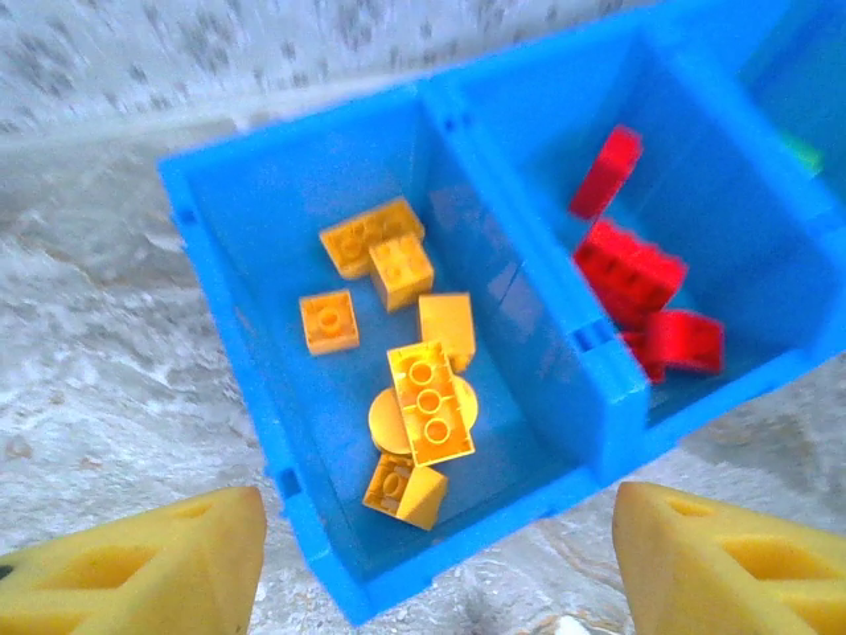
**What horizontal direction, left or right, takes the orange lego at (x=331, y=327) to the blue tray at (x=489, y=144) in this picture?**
right

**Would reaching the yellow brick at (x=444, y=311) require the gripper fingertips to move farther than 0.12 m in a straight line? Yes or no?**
yes

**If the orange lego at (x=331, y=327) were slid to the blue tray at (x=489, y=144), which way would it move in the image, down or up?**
up

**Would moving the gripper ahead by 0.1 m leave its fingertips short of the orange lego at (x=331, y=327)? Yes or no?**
yes

